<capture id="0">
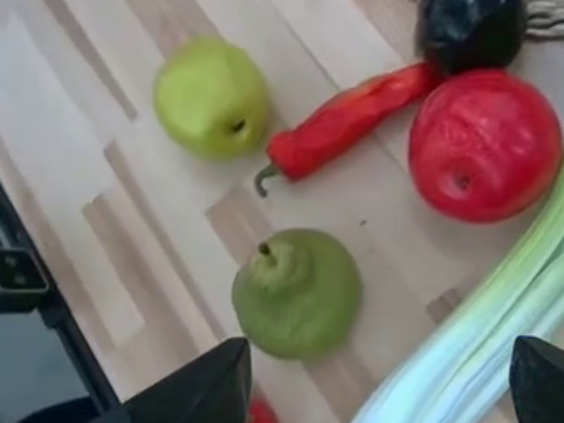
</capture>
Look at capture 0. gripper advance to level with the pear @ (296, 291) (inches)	7
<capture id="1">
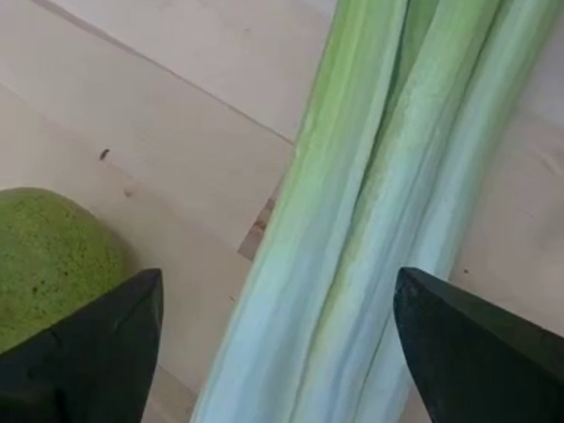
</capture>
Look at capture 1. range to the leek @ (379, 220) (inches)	5
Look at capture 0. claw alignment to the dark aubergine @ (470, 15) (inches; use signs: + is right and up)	[+3, +3]
